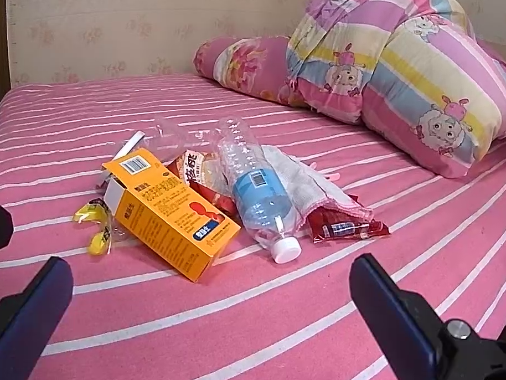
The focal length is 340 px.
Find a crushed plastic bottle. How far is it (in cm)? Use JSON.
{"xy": [260, 198], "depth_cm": 37.8}
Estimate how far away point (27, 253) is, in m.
0.346
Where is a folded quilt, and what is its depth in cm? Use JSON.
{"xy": [404, 70], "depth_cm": 63.3}
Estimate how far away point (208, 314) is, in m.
0.290
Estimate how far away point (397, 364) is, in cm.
7.4
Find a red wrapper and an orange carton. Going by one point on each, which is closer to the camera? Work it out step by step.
Red wrapper: pixel (343, 228), depth ~ 39.3 cm
Orange carton: pixel (174, 220), depth ~ 33.2 cm
Depths: 33.2 < 39.3
Answer: orange carton
